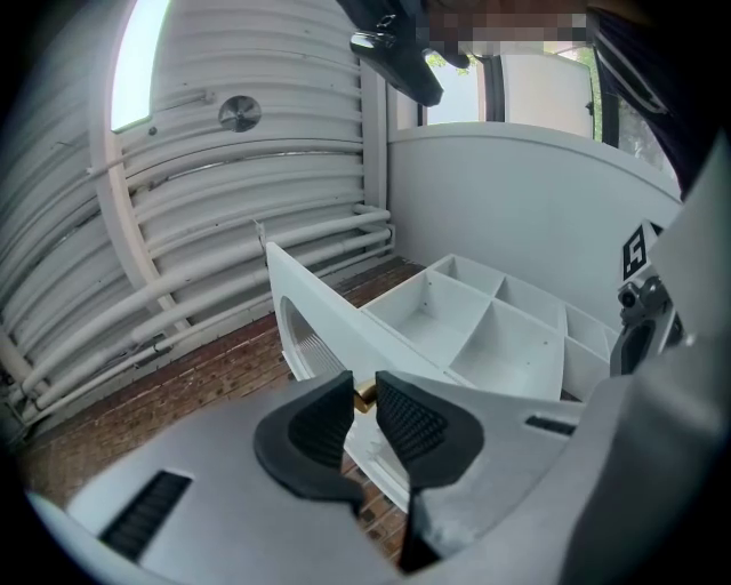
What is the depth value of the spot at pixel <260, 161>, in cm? 89.7 cm
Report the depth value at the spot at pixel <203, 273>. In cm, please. 64.9 cm
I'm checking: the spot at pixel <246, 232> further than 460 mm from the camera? yes
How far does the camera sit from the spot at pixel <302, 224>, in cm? 131.9 cm
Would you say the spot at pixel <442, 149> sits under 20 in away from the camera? no
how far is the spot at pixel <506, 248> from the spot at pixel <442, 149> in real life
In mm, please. 827 mm
